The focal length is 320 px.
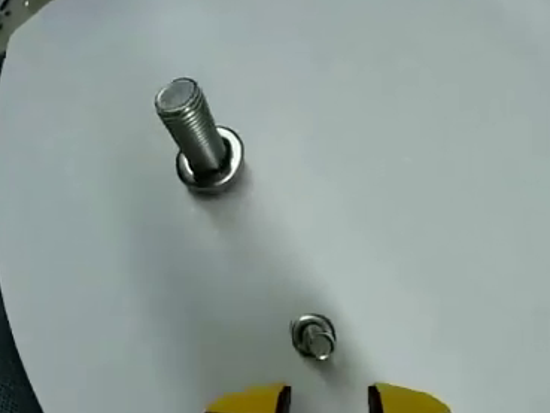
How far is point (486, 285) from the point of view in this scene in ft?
0.461

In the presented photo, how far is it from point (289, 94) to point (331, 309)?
5.07 inches

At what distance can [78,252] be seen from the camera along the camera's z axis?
0.541ft

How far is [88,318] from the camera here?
15.1 cm

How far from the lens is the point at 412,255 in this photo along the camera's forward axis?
0.491 ft

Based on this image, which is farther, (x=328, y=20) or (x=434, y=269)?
(x=328, y=20)

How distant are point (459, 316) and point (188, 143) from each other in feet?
0.519

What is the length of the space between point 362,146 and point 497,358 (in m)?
0.143

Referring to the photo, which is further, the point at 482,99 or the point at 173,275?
the point at 482,99

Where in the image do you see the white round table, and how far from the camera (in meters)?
(455,117), 0.178 meters

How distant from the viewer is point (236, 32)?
0.215 metres

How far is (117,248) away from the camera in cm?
16.4

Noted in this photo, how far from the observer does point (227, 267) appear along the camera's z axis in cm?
15.5

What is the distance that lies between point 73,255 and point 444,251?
0.216 metres

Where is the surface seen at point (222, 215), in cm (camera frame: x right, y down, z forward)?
(-2.7, 0.4, 16.5)

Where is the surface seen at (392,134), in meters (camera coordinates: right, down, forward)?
(0.068, -0.044, 0.174)

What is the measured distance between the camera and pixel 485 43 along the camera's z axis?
0.205m

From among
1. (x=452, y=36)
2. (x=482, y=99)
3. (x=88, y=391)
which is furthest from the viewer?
(x=452, y=36)
